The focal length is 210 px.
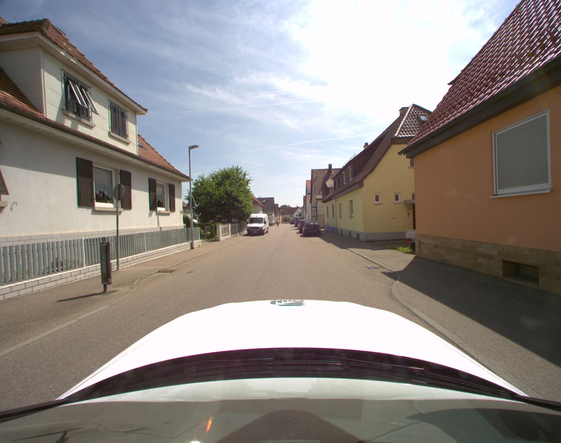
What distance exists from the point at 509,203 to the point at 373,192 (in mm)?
8630

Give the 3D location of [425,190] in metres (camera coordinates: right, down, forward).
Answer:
(4.76, -0.99, 7.11)

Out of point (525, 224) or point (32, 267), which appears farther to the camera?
point (32, 267)

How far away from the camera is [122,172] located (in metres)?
9.17

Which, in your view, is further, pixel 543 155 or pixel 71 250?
pixel 71 250

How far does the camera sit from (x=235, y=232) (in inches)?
940

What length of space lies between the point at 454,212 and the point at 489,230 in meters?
1.10

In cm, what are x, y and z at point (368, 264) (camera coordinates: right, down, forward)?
(286, 146, 710)

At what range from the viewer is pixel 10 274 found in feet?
15.5

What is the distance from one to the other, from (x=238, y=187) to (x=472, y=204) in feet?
71.2

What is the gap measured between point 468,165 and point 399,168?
8.47 metres

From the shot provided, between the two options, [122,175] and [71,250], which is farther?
[122,175]

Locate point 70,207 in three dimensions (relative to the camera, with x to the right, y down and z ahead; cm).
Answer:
(-710, -42, 698)

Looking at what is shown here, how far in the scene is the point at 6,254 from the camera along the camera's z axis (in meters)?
5.31

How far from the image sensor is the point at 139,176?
33.6 feet

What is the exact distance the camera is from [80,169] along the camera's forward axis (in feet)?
24.0

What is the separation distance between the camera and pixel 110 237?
7.35m

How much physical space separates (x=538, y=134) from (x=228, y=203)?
21.5m

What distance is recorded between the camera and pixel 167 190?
12.6m

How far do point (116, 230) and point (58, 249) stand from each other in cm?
311

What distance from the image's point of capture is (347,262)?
733 cm

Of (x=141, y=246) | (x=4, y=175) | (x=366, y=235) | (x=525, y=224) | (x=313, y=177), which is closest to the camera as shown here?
(x=525, y=224)

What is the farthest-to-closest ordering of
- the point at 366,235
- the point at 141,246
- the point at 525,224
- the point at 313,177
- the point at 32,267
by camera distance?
1. the point at 313,177
2. the point at 366,235
3. the point at 141,246
4. the point at 32,267
5. the point at 525,224
